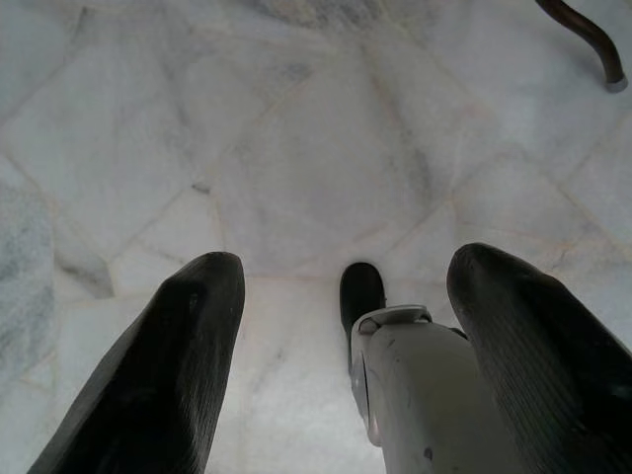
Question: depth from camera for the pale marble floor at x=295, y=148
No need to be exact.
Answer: 0.66 meters

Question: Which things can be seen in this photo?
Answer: Gripper fingers, a grey-white object with a black tip, a brown curved leg, a stone floor

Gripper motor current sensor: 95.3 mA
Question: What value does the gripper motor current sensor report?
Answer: The gripper motor current sensor reports 95.3 mA.

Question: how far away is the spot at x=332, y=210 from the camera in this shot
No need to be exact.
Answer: 0.66 meters

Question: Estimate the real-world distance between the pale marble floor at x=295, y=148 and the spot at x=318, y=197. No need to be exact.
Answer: 0.09 meters

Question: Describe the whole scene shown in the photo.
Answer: The camera looks down at a pale, veined stone floor made of irregular pieces. Two dark gripper fingers reach in from the bottom, with a grey-white object with a black end between them. A curved brown rod or leg enters at the top right corner.

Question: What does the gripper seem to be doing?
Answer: Holding or grasping a grey-white object

